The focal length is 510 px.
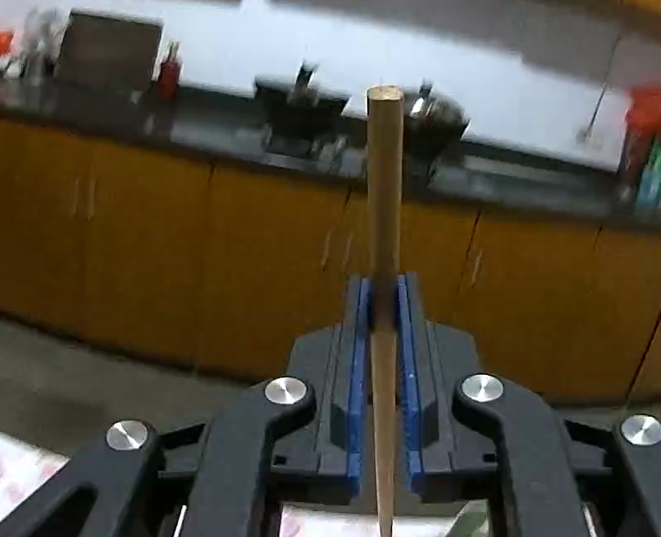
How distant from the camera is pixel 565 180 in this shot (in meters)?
1.834

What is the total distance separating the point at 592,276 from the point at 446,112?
0.713 meters

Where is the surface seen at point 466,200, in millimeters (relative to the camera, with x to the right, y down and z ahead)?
(385, -186, 1412)

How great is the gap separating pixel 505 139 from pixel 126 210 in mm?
1418

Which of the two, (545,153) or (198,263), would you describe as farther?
(545,153)

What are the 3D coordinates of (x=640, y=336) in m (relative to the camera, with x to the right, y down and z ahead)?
(1.088, 0.293, 1.604)

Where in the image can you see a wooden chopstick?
(385, 201)

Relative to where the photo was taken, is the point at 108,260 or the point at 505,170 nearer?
the point at 108,260

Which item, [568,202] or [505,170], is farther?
[505,170]

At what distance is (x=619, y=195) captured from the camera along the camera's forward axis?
5.807ft

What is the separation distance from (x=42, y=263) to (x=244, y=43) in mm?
1069

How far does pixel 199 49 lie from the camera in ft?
5.793

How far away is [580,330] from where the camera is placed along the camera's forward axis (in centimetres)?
158.0

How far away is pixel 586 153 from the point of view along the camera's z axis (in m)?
1.926

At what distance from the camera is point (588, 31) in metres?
1.740

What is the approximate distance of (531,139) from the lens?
6.249 ft

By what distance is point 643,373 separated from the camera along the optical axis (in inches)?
65.93

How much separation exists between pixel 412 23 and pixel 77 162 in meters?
1.279
